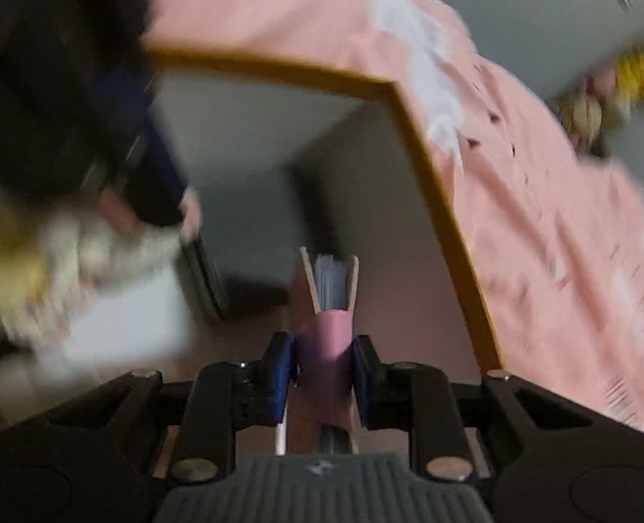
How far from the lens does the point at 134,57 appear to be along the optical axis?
0.11 m

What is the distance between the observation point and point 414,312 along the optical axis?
0.20 metres

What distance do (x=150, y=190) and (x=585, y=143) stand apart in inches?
77.41

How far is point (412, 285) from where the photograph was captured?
0.20 meters

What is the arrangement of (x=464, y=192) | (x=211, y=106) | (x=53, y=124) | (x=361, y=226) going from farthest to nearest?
1. (x=464, y=192)
2. (x=361, y=226)
3. (x=211, y=106)
4. (x=53, y=124)

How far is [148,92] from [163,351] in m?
0.13

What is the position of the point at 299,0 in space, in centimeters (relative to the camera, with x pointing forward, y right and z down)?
(21.6, -1.3, -14.9)

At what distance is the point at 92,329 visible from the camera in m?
0.19

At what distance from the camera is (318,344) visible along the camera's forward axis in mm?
135

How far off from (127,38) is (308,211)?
157 millimetres

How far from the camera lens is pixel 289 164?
252 millimetres

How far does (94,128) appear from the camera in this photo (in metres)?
0.09

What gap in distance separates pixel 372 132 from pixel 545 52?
5.482 feet

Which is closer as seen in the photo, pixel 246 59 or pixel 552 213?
pixel 246 59

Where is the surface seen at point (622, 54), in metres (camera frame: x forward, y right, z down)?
(1.376, 1.299, -0.877)

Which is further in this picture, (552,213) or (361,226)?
(552,213)

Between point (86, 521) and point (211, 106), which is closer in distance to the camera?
point (86, 521)

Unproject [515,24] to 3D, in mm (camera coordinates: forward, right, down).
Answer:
(1291, 704, -858)

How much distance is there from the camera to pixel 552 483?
4.8 centimetres

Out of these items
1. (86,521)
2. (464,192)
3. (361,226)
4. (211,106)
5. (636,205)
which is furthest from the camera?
(636,205)

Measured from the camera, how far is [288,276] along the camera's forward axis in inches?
8.88

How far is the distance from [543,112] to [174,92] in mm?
551

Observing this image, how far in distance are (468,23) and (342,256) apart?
143.6cm
